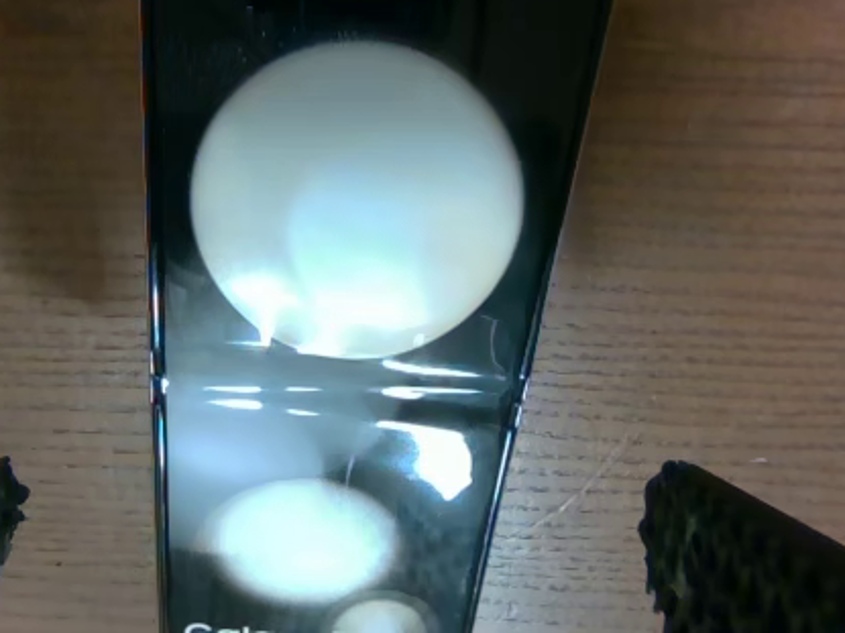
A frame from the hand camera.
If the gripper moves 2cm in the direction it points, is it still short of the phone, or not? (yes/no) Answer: yes
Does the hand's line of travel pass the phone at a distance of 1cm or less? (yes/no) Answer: no
